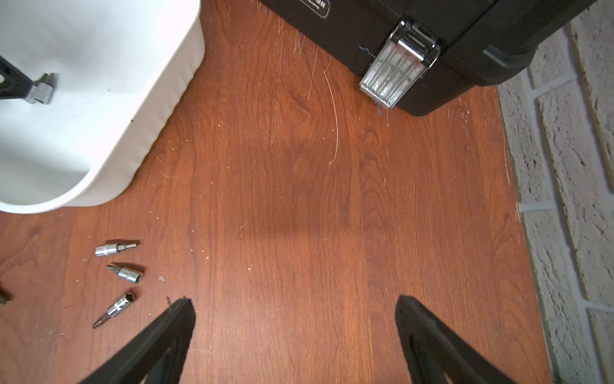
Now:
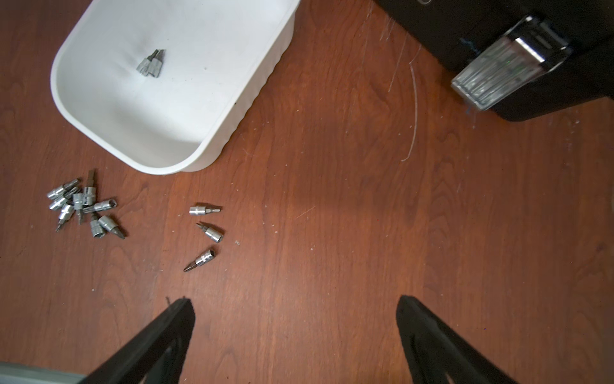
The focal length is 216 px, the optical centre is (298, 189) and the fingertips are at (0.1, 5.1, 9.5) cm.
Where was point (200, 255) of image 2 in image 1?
[114, 303]
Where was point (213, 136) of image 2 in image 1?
[107, 159]
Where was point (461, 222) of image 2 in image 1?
[392, 214]
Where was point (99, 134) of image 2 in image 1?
out of view
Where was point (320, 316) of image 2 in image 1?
[267, 342]
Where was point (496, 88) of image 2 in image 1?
[395, 87]
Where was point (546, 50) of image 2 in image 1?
[422, 49]
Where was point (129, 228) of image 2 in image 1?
[14, 289]
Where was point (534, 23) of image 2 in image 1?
[407, 26]
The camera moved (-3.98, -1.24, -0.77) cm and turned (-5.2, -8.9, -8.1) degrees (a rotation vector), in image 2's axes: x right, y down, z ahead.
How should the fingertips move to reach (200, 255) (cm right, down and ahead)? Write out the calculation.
Same point in image 1: (114, 303)
Lens distortion: small
Without the rotation = (114, 303) rotated by (5.2, 8.9, 8.1) degrees = (160, 248)
Parallax in x = 160 - 200 = -40 px
Pixels from centre = 160 - 298 = -138 px
Depth = (focal length × move right - pixels from centre × move ahead) / parallax = (216 × (-3.98) - (-138) × (-0.77)) / (-40) = (-859.68 - 106.26) / (-40) = -965.94 / (-40) = 24.1 cm
Right of the camera ≈ -10.9 cm
Down from the camera ≈ 6.9 cm
From the fingertips = (right, down, depth) - fingertips = (-10.9, 6.9, 24.1) - (0.1, 5.1, 9.5) = (-11.0, 1.8, 14.6) cm
Between the fingers? no
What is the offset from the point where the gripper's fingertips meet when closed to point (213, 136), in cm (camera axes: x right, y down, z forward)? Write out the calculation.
Same point in image 1: (107, 159)
Lens distortion: small
Without the rotation = (107, 159) rotated by (5.2, 8.9, 8.1) degrees = (163, 121)
Parallax in x = 163 - 213 = -50 px
Pixels from centre = 163 - 298 = -135 px
Depth = (focal length × move right - pixels from centre × move ahead) / parallax = (216 × (-3.98) - (-135) × (-0.77)) / (-50) = (-859.68 - 103.95) / (-50) = -963.63 / (-50) = 19.3 cm
Right of the camera ≈ -7.6 cm
Down from the camera ≈ -4.4 cm
From the fingertips = (right, down, depth) - fingertips = (-7.6, -4.4, 19.3) - (0.1, 5.1, 9.5) = (-7.7, -9.5, 9.8) cm
Between the fingers? no
